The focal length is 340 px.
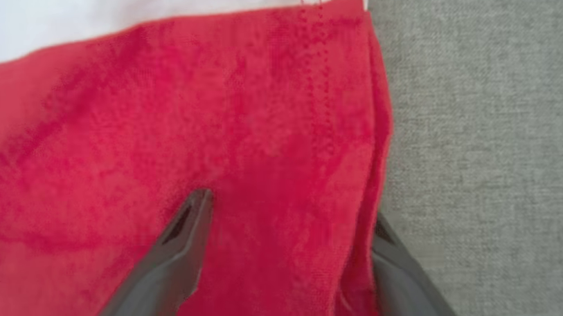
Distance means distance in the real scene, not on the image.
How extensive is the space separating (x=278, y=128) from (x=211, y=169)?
24 millimetres

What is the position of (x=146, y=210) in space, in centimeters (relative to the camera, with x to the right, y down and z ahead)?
(-4.0, 1.6, 10.2)

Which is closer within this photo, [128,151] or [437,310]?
[437,310]

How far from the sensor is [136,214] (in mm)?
102

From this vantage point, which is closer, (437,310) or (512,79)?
(437,310)

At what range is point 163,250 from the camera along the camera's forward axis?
80 millimetres

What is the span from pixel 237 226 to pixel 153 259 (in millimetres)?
27

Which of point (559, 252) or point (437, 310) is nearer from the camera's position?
point (437, 310)

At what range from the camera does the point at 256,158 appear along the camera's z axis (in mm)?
99

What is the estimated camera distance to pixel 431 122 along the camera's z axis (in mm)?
97

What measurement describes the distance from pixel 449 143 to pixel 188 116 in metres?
0.076

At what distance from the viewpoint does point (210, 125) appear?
0.101 m

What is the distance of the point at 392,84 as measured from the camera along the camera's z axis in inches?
3.91

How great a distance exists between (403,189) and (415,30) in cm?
4.7

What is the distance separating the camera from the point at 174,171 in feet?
0.341

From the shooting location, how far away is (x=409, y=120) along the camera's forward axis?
0.322ft

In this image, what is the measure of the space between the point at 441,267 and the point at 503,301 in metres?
0.020

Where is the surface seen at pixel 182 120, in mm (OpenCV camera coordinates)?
(-29, -11, 102)

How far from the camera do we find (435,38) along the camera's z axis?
99mm

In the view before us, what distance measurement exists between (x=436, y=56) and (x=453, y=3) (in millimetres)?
17

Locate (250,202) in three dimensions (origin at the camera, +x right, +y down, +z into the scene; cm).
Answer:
(-0.9, 1.3, 9.8)
